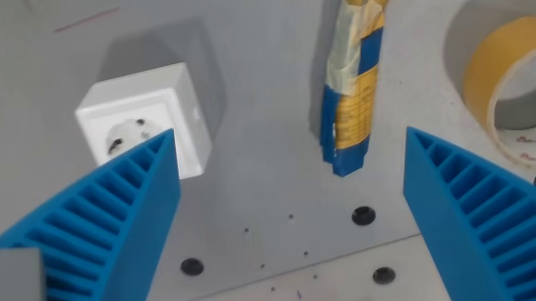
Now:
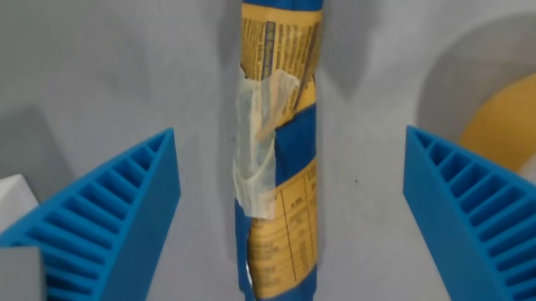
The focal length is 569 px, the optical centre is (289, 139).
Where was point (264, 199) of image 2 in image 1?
[350, 82]
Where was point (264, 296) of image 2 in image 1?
[339, 147]
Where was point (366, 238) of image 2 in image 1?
[401, 122]
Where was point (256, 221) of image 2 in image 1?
[342, 96]
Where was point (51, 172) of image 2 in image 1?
[203, 60]
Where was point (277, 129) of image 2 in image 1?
[362, 39]
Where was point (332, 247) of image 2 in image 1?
[378, 127]
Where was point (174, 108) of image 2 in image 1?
[290, 24]
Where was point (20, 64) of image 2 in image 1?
out of view
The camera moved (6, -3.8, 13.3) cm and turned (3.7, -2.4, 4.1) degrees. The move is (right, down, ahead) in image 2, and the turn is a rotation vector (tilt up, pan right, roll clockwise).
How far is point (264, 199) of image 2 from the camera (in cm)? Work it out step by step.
Match in image 1: (350, 82)
Lens distortion: small
With the camera's turn undone = (350, 82) rotated by (-3.7, 2.4, -4.1) degrees = (371, 114)
Shift in x = 371 - 264 = 107 px
Pixels from centre = 371 - 289 = 82 px
Depth = (focal length · move right - pixels from centre · move ahead) / shift = (569 · 6 - 82 · 13.3) / 107 = (3414 - 1090.6) / 107 = 2323.4 / 107 = 21.7 cm
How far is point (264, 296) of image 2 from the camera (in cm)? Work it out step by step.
Match in image 1: (339, 147)
Lens distortion: small
With the camera's turn undone = (339, 147) rotated by (-3.7, 2.4, -4.1) degrees = (365, 179)
Shift in y = 179 - 296 = -117 px
Pixels from centre = 179 - 139 = 40 px
Depth = (focal length · move down - pixels from centre · move ahead) / shift = (569 · (-3.8) - 40 · 13.3) / (-117) = (-2162.2 - 532) / (-117) = -2694.2 / (-117) = 23.0 cm
